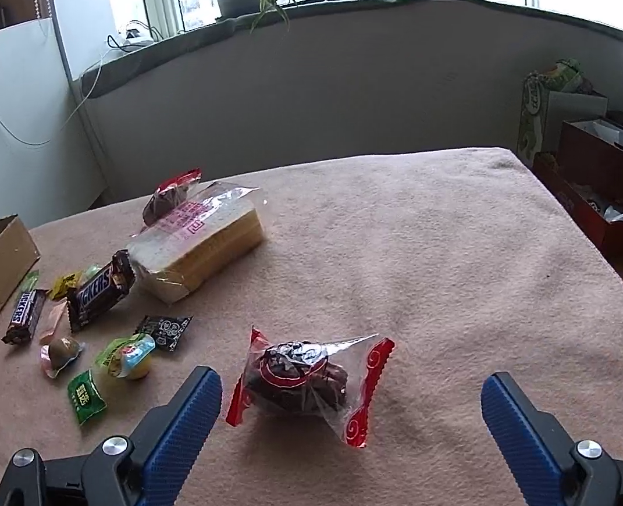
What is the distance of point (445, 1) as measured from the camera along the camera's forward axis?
587mm

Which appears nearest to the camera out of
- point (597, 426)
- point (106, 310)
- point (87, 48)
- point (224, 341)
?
point (597, 426)

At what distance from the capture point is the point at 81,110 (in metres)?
0.722

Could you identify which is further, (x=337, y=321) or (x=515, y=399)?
(x=337, y=321)

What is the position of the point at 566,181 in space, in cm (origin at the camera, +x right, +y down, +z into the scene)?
(53.6, -16.5, 61.4)

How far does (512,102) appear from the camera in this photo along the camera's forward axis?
2.355ft

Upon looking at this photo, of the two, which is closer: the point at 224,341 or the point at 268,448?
the point at 268,448

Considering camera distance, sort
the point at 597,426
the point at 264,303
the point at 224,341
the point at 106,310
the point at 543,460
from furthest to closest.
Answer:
the point at 106,310, the point at 264,303, the point at 224,341, the point at 597,426, the point at 543,460

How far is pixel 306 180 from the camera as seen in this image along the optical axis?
0.360 meters

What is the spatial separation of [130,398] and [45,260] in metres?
0.285

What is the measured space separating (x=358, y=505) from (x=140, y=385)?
0.147 meters

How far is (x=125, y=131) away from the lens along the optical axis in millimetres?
773

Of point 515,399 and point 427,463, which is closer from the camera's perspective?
point 515,399

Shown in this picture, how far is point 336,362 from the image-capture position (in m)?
0.152

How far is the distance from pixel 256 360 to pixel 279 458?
0.159 feet

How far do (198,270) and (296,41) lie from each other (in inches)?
24.13

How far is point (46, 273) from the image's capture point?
0.328 metres

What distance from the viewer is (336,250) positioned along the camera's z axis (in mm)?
266

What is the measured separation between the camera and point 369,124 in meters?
0.773

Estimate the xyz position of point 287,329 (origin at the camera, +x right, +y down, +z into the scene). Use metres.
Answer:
(-0.015, 0.046, 0.213)

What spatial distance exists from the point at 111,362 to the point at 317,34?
70.8 cm

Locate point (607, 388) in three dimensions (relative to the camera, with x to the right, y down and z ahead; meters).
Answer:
(0.154, 0.070, 0.131)

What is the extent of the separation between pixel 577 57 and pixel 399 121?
0.515 m
